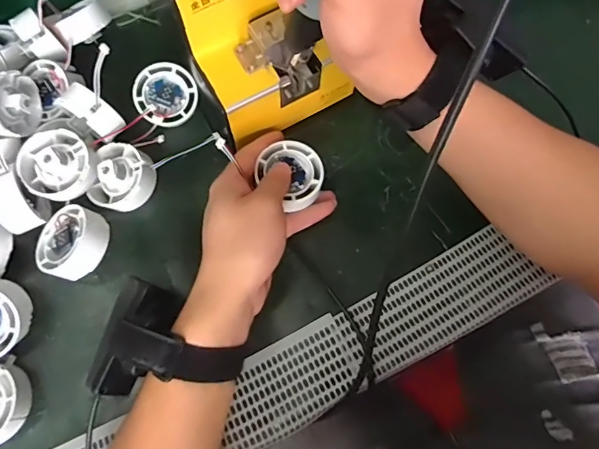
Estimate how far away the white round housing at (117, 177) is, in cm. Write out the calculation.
Opposite edges: (88, 189), (154, 189)
Physical size ≈ 5.5 cm
Apparent size = 154 - 88 = 66 px
Focal length ≈ 440 px
Distance from the camera = focal length · physical size / apparent size = 440 · 5.5 / 66 = 36.7 cm
